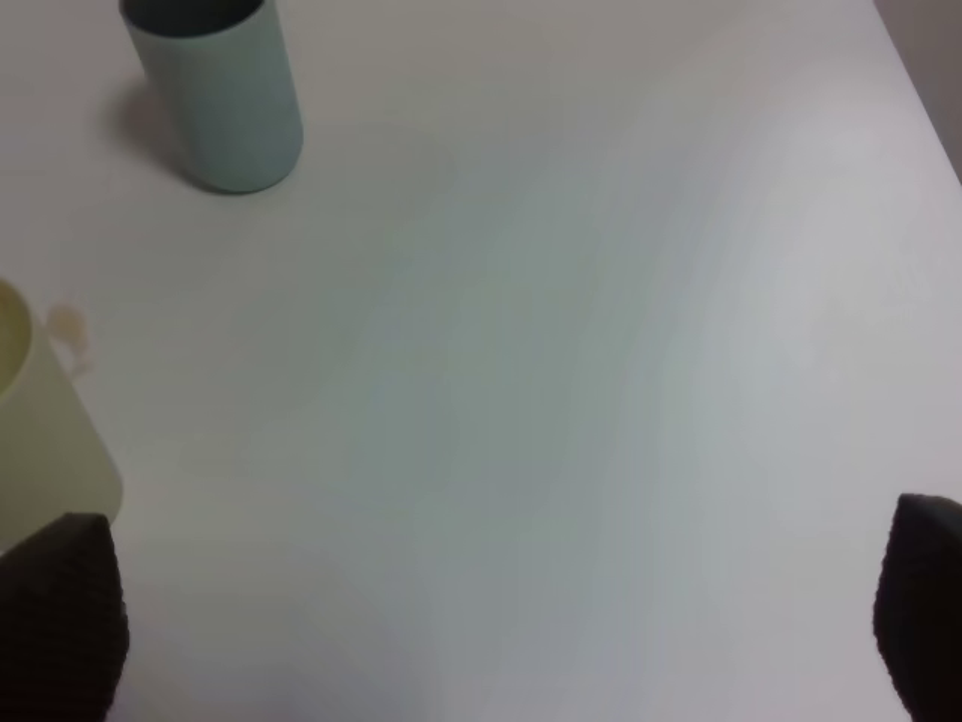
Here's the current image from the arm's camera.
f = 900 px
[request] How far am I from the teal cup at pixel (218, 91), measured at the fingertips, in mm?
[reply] 347 millimetres.
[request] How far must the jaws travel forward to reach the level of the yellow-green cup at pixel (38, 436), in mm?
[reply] 162 millimetres.
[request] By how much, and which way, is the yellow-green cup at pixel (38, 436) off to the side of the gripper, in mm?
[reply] Left: 144 millimetres.
